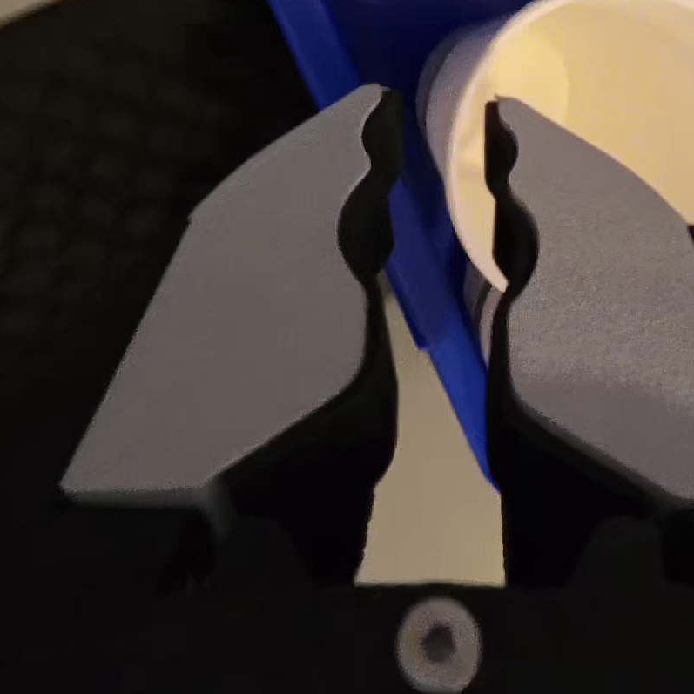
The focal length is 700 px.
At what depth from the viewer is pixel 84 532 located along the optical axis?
0.07 metres

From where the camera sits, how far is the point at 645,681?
5.2 cm

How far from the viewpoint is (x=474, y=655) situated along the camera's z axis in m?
0.06

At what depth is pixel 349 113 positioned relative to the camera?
0.11 meters

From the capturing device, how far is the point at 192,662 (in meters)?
0.06

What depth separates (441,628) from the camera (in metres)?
0.06

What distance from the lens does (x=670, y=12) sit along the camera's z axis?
0.502 feet

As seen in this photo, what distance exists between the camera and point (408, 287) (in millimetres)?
245

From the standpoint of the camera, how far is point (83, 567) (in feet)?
0.22
